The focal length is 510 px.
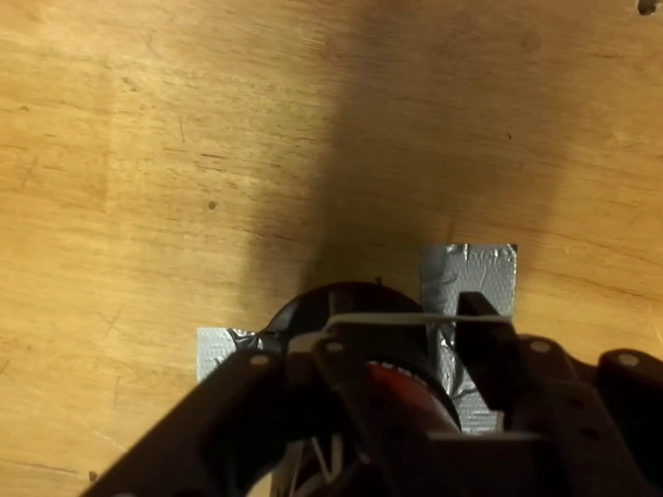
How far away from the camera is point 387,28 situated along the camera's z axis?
235mm

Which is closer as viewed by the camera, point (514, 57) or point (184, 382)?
point (514, 57)

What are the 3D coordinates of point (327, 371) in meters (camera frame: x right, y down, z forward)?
(-0.001, 0.028, 0.116)

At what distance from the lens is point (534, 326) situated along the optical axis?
0.266 m

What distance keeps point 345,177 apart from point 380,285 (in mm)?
58

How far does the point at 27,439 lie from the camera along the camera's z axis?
0.269 metres

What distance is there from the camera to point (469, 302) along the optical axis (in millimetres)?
160

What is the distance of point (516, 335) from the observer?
136mm

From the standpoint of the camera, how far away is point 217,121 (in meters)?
0.241

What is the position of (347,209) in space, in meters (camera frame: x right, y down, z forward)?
(0.008, -0.019, 0.251)

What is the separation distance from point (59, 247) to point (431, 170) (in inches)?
7.44

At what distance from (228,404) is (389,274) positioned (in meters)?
0.166

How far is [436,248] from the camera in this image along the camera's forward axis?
0.840 feet

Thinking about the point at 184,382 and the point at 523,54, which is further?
the point at 184,382

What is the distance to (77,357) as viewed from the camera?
0.857ft

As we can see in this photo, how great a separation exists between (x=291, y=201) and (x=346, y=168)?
1.24 inches

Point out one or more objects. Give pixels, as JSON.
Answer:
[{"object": "pale rubber band", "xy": [391, 319]}]
